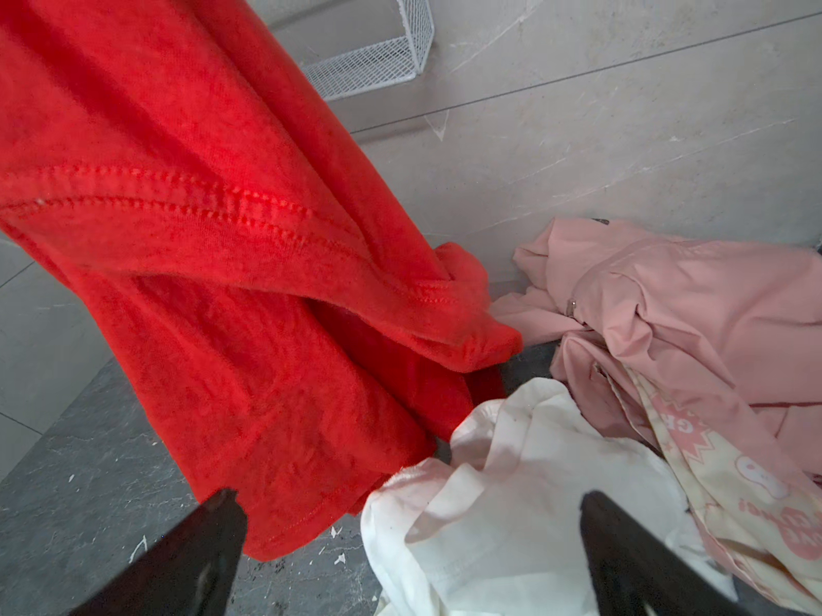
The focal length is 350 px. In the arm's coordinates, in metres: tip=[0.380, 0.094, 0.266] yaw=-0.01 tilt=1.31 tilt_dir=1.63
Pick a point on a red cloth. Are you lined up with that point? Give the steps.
Red cloth: at (142, 139)
Spot straight below the gripper: below the picture
Gap right in the picture ≈ -0.070 m
Gap up in the picture ≈ 0.086 m
Picture right, in the arm's axes = (cos(yaw), sin(yaw)) = (cos(-0.01), sin(-0.01)) = (1.000, -0.010)
Picture up, in the arm's axes = (-sin(yaw), cos(yaw)) = (0.010, 1.000)
Move = gap right × picture right + gap up × picture up = -0.070 × (1.000, -0.010) + 0.086 × (0.010, 1.000) = (-0.069, 0.087) m
Target = tip + move = (0.380, 0.094) + (-0.069, 0.087) = (0.311, 0.181) m
Length of the move = √((-0.069)² + 0.087²) = 0.111 m
Lined up (within 0.02 m)? 0.111 ≥ 0.02, so no
